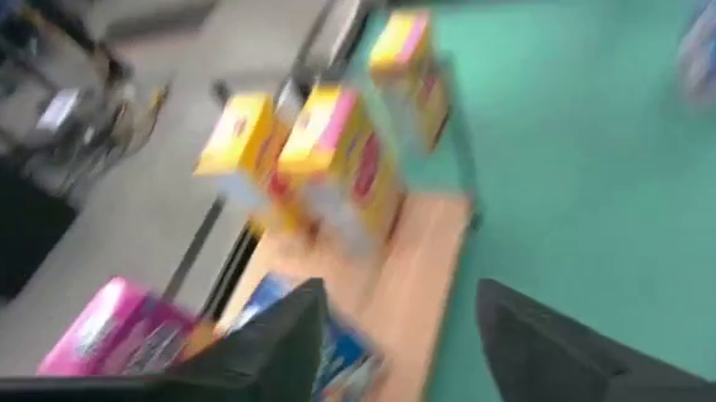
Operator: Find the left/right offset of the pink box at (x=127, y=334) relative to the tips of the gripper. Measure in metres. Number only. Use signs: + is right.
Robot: -0.152
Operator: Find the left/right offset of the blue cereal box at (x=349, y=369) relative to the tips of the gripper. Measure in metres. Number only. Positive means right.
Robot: -0.020
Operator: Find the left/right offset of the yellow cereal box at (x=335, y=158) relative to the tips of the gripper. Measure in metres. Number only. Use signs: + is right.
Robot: -0.030
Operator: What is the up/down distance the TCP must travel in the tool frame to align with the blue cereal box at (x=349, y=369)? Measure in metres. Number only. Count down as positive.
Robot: 0.108
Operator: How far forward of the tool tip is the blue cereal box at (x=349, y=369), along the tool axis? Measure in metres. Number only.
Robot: 0.100
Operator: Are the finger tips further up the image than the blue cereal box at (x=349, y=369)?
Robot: yes
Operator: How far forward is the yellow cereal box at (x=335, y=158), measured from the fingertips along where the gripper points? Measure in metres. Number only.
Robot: 0.155
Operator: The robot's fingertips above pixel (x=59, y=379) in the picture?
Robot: yes
